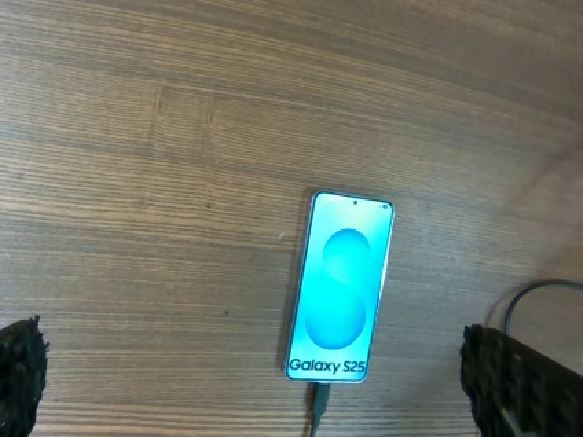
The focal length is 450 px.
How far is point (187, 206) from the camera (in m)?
0.315
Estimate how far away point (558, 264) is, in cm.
42.0
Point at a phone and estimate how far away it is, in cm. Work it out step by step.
Pixel: (351, 219)
Opposite edges: (325, 381), (354, 197)
Size in pixels = sqrt((354 - 325)**2 + (381 - 197)**2) = 186 px
Real size ~ 14.5 cm
Distance from the camera = focal length * real size / size in pixels = 450 * 14.5 / 186 = 35.1 cm
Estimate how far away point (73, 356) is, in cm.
29.8
